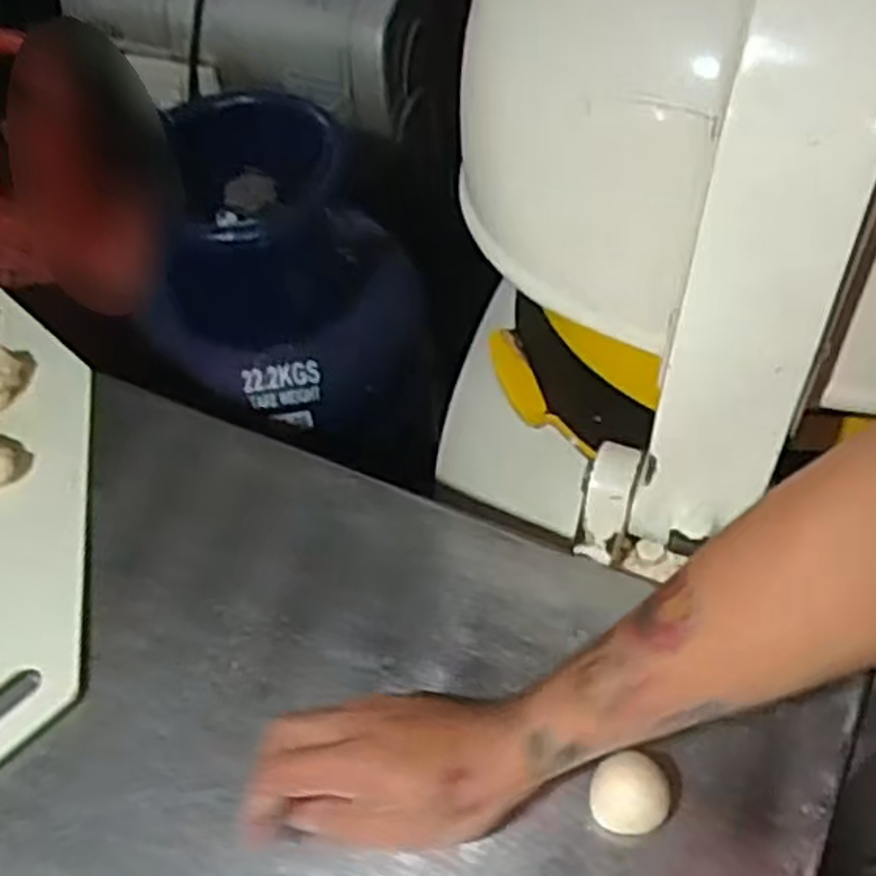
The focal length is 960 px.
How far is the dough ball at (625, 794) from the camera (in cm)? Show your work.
Endpoints: (630, 750), (630, 837)
Real span ≈ 4.8 cm
Span in the image = 837 − 750 = 87 px
Distance = focal length × real span / span in the image = 960 × 4.8 / 87 = 53.0 cm
